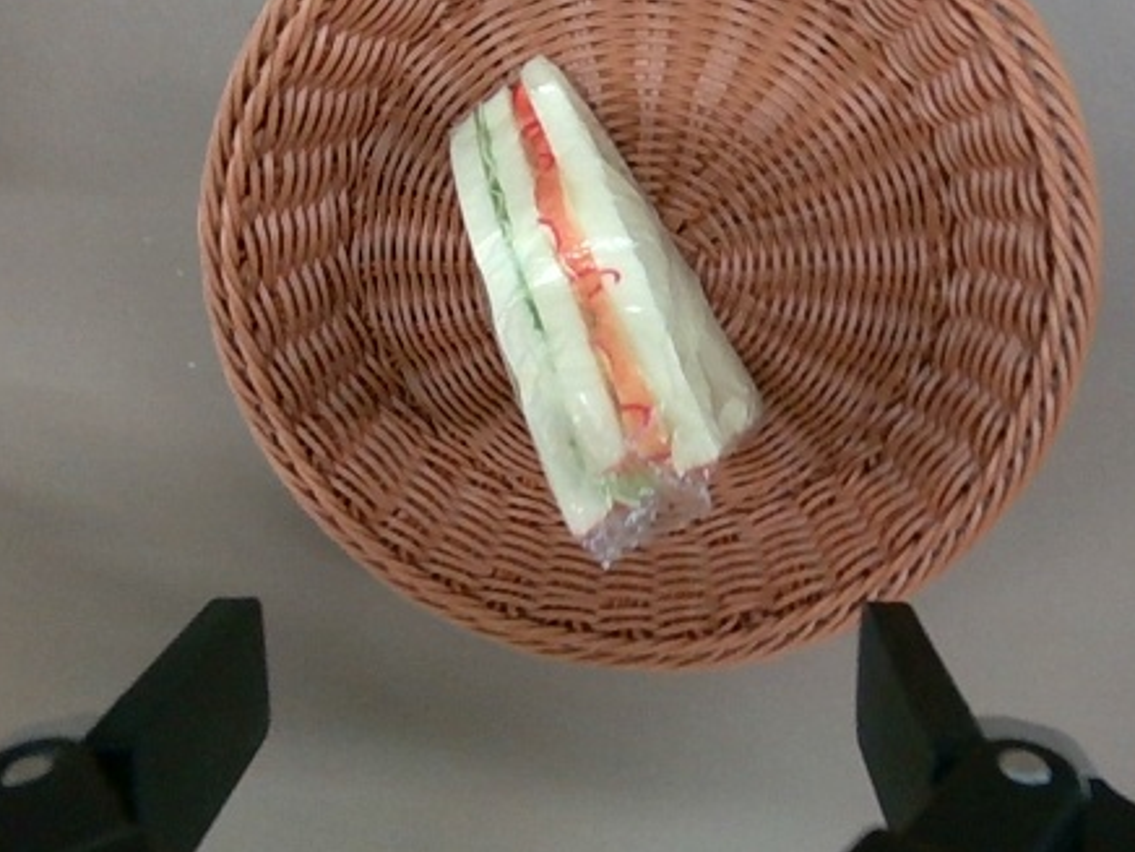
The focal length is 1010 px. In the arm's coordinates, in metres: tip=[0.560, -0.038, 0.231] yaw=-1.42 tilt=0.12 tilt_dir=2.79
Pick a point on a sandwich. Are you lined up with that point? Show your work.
Sandwich: pixel (584, 306)
Where the gripper would land: (623, 365)
Error right in the image ~ -0.012 m
Error up in the image ~ 0.012 m
Image right, in the arm's axes = (cos(yaw), sin(yaw)) = (cos(-1.42), sin(-1.42)) = (0.150, -0.989)
Image up, in the arm's axes = (-sin(yaw), cos(yaw)) = (0.989, 0.150)
Move = error right * image right + error up * image up = -0.012 * (0.150, -0.989) + 0.012 * (0.989, 0.150) = (0.010, 0.014) m
Goal = tip + move = (0.560, -0.038) + (0.010, 0.014) = (0.570, -0.024) m
Distance to move = sqrt(0.010**2 + 0.014**2) = 0.017 m
Lined up (within 0.02 m)? 0.017 < 0.02, so yes
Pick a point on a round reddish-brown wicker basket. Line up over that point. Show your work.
Round reddish-brown wicker basket: pixel (899, 45)
Where the gripper would land: (623, 365)
Error right in the image ~ 0.087 m
Error up in the image ~ 0.082 m
Image right, in the arm's axes = (cos(yaw), sin(yaw)) = (cos(-1.42), sin(-1.42)) = (0.150, -0.989)
Image up, in the arm's axes = (-sin(yaw), cos(yaw)) = (0.989, 0.150)
Move = error right * image right + error up * image up = 0.087 * (0.150, -0.989) + 0.082 * (0.989, 0.150) = (0.094, -0.074) m
Goal = tip + move = (0.560, -0.038) + (0.094, -0.074) = (0.654, -0.112) m
Distance to move = sqrt(0.094**2 + (-0.074)**2) = 0.120 m
Lined up before moving (within 0.02 m)? 0.120 >= 0.02, so no
